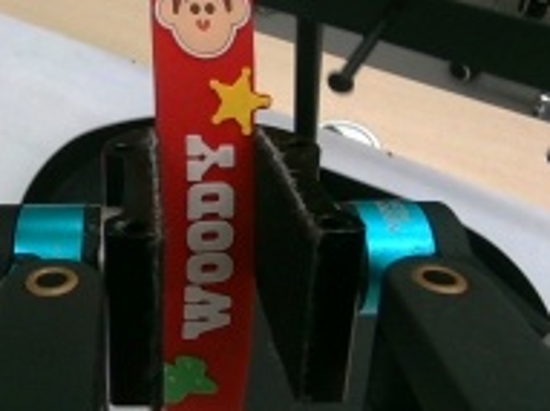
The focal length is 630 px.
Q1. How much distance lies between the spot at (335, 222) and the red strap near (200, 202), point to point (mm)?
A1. roughly 35 mm

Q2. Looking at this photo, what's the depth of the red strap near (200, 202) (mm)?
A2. roughly 111 mm

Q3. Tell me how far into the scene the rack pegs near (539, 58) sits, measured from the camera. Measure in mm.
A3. roughly 210 mm

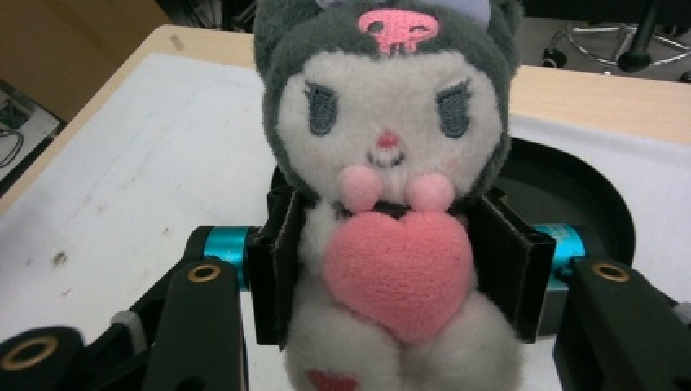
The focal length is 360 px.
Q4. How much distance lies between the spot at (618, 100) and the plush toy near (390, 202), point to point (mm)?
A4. roughly 367 mm

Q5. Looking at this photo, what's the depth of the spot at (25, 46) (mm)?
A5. roughly 1441 mm

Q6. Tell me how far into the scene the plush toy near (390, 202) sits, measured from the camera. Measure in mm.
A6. roughly 79 mm

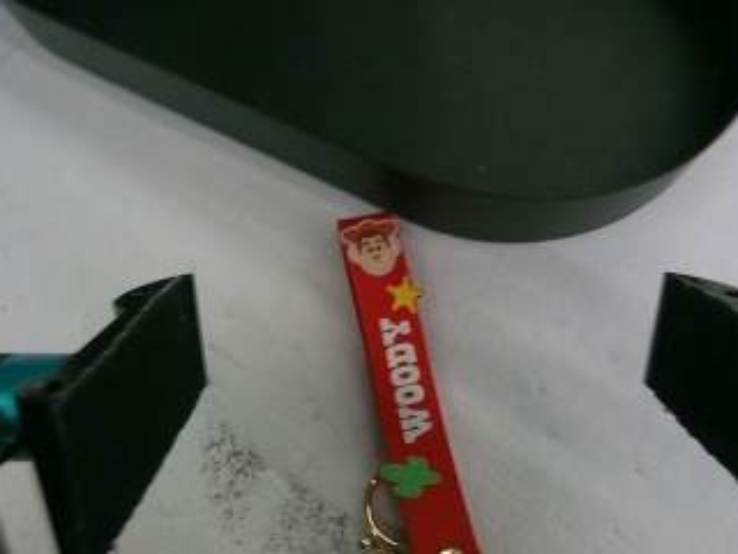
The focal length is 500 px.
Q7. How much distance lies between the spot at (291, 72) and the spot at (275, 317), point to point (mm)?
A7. roughly 91 mm

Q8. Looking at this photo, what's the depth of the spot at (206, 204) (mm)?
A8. roughly 169 mm

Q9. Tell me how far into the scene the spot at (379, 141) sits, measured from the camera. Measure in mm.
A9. roughly 171 mm

